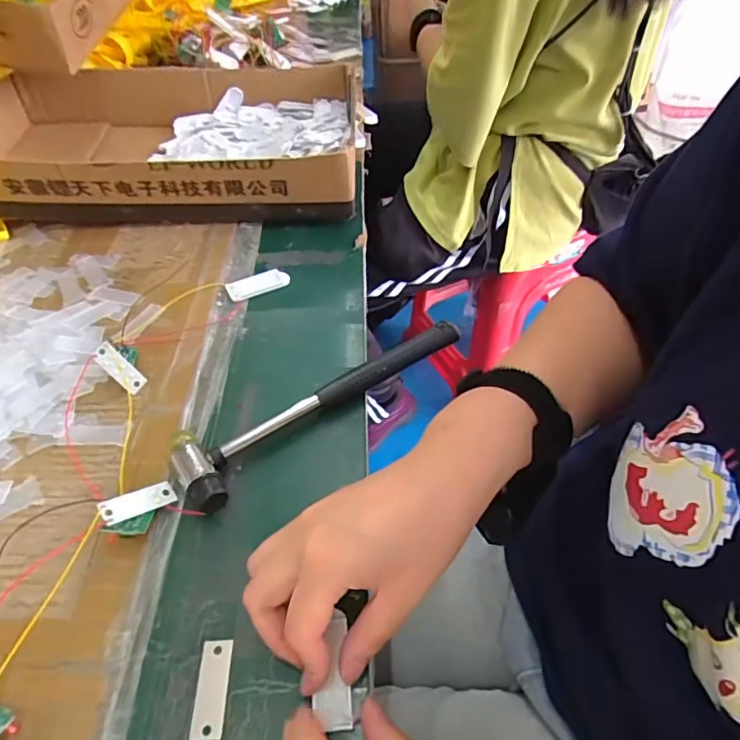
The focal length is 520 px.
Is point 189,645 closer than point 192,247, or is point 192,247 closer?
point 189,645

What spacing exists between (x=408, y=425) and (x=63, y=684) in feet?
3.301

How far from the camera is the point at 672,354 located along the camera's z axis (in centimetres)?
25.2

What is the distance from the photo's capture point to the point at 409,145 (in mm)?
1052

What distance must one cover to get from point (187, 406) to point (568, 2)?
23.45 inches

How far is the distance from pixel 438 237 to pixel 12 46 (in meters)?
0.576

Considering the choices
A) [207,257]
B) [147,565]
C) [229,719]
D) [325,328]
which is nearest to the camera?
[229,719]

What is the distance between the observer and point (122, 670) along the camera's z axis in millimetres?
282

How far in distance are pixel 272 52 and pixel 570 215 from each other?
0.526 metres

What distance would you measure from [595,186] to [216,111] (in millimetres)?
572

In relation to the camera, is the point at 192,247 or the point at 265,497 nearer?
the point at 265,497

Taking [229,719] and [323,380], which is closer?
[229,719]

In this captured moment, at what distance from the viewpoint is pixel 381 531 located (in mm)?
245

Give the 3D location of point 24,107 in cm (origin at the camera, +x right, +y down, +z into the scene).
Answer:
(-43.0, -32.6, 64.7)

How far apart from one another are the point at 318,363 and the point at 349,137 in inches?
9.49

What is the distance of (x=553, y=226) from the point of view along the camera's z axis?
0.852 m

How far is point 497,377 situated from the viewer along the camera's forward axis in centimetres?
31.7

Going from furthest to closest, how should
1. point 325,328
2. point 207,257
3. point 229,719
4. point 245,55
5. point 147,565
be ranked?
1. point 245,55
2. point 207,257
3. point 325,328
4. point 147,565
5. point 229,719

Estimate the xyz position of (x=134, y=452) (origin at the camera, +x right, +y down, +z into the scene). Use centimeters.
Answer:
(-16.6, 5.9, 36.8)

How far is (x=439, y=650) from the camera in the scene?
0.400 metres

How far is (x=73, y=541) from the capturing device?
12.94 inches

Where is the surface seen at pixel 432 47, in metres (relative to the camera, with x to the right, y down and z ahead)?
(0.095, -0.491, 0.792)

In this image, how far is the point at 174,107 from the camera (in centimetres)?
65.6
